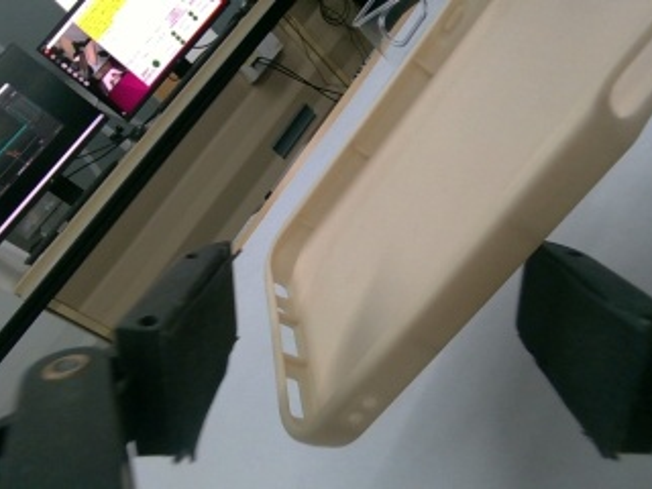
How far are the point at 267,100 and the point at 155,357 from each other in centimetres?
155.3

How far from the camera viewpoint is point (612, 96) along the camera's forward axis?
6.4cm

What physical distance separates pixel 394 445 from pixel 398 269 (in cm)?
9.5

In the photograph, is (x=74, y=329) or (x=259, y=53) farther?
(x=259, y=53)

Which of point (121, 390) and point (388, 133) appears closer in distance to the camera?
point (121, 390)

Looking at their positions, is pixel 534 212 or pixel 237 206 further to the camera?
pixel 237 206

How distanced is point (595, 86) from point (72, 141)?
184.9cm

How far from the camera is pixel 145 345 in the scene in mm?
69

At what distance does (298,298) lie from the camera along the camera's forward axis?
0.491 feet

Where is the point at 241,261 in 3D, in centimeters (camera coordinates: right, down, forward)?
(-8.1, 1.7, 42.6)

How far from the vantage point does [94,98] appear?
1639 mm

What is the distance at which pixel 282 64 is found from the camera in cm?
152.4

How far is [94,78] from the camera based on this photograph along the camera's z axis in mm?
1619

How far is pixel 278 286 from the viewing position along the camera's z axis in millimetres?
155

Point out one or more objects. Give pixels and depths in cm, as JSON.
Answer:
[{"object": "case", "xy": [451, 223], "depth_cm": 10.3}]

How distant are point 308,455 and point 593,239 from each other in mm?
153

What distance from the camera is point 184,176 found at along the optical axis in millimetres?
1417

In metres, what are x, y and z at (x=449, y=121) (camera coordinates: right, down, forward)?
(0.035, -0.035, 0.126)
